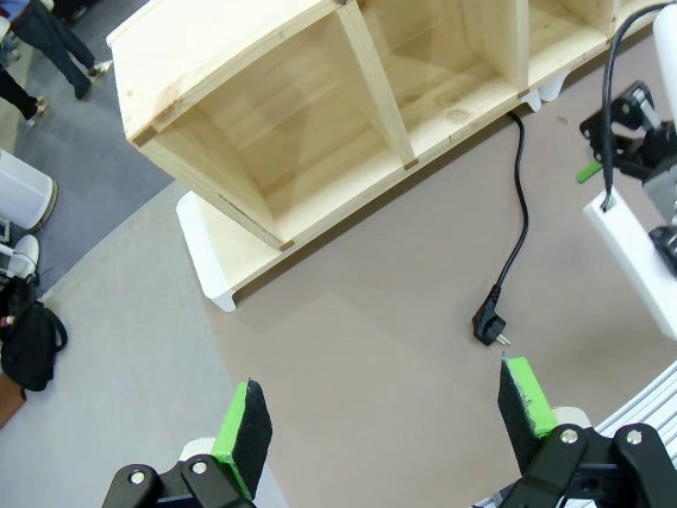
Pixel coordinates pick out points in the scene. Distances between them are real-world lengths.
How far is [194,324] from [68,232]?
117.3 cm

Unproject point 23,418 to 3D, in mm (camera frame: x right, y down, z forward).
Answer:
(-1774, 919, 1837)

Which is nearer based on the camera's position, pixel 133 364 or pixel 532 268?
pixel 532 268

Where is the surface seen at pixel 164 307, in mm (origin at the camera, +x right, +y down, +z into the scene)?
(-728, 224, 1701)

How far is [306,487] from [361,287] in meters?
0.279

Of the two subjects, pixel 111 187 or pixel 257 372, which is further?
pixel 111 187

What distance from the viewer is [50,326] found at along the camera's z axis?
6.059 ft

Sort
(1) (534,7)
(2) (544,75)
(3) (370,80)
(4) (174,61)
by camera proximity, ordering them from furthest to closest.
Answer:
(1) (534,7) > (2) (544,75) > (3) (370,80) > (4) (174,61)

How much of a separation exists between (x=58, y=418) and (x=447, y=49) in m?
2.250

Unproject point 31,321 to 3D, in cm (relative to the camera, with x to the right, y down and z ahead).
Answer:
(-160.5, 35.1, 183.6)

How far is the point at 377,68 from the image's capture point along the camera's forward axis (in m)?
0.378

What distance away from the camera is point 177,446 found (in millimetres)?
1485

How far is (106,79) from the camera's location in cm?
255.9

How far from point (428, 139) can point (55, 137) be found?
120.14 inches

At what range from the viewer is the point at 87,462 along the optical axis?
1.597 meters

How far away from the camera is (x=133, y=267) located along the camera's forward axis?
184.2 cm

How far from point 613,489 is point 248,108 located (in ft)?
1.920

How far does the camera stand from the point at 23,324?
1.833m

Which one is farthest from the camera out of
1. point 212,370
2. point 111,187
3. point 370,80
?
point 111,187

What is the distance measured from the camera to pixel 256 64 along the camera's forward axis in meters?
0.517

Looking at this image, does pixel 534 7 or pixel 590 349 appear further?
pixel 534 7

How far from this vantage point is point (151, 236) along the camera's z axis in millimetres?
1858

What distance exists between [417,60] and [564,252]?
1.101 ft
